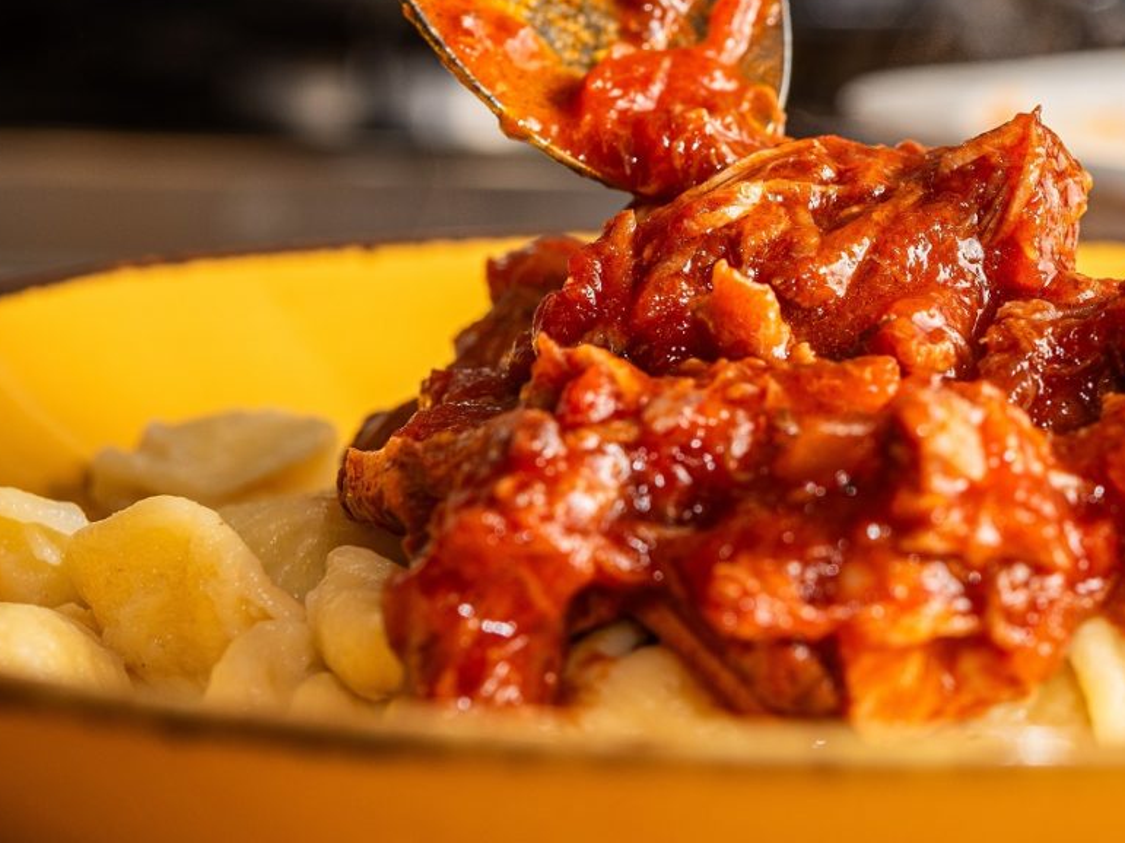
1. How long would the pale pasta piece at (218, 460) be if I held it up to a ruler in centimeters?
3.0 cm.
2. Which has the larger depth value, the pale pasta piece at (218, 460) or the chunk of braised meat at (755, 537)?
The pale pasta piece.
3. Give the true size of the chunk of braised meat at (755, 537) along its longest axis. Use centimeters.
5.9 cm.
